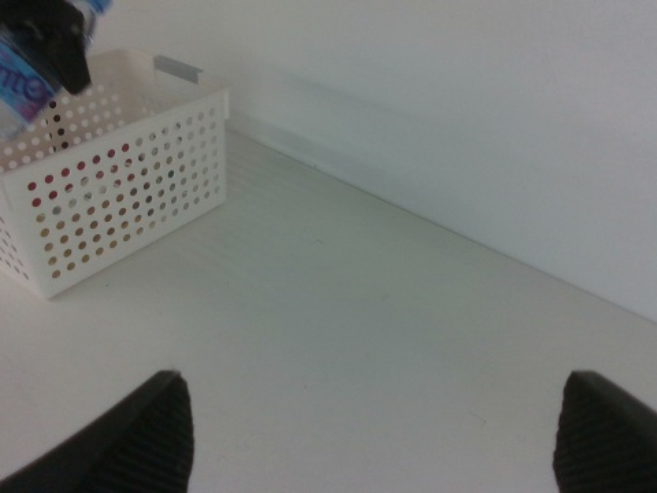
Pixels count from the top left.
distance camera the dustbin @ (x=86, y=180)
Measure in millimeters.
~567 mm
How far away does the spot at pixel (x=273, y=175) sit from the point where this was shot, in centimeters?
~80.0 cm
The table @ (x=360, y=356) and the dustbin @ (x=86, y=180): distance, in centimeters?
~29.3 cm
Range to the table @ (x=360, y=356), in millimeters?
~547 mm
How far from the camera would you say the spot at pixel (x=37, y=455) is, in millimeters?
~466 mm
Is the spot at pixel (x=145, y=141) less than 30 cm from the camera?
No
